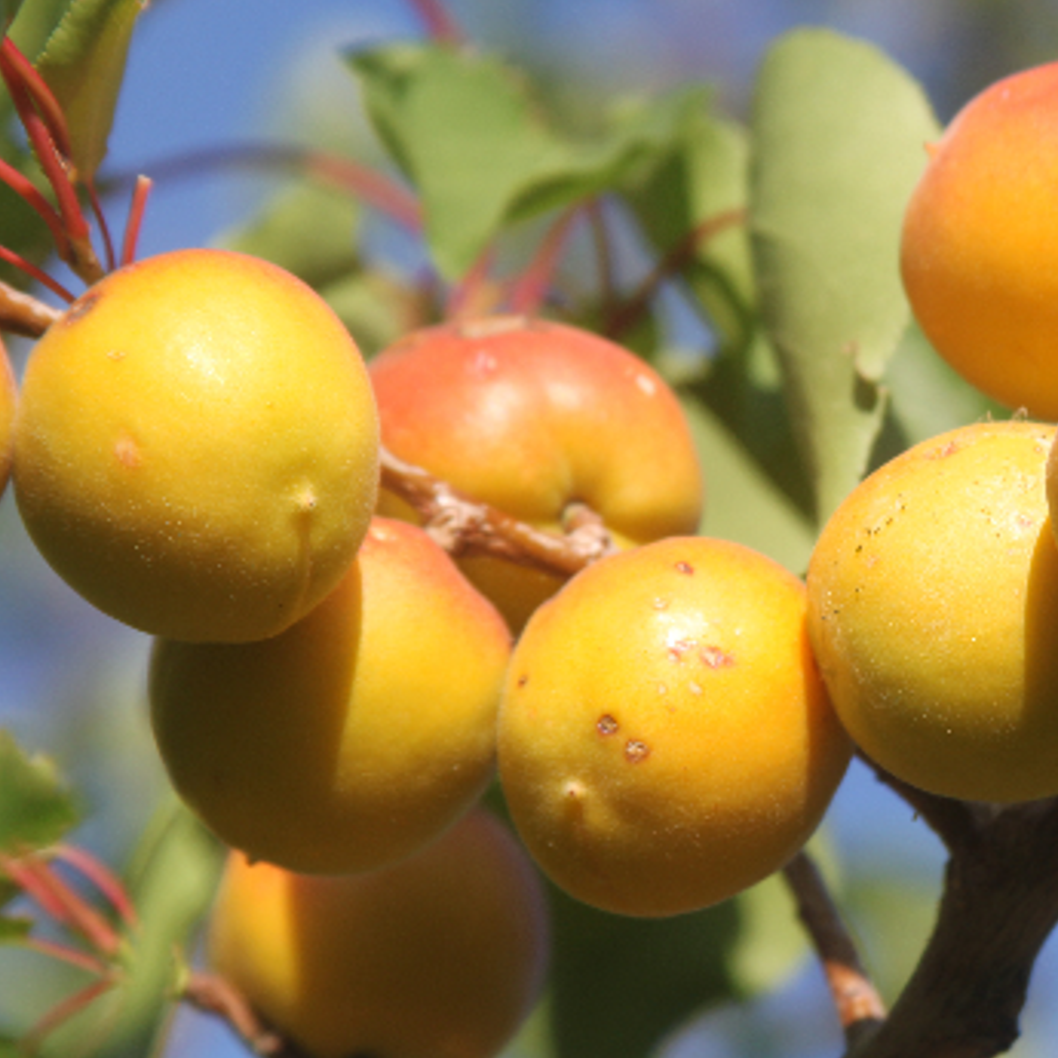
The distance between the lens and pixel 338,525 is 0.256 m.
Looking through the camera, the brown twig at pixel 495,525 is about 0.295 m away.
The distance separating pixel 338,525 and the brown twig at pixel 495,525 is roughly 0.041 m.
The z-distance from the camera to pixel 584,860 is 0.269 m.
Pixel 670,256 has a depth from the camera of 0.418 m.
